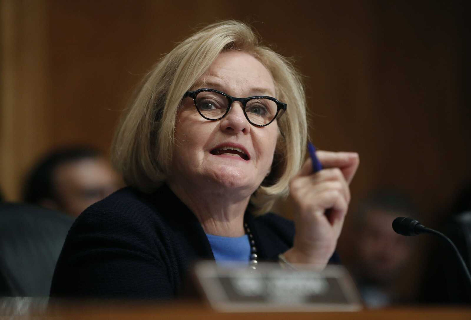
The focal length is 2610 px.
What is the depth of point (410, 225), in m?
2.95
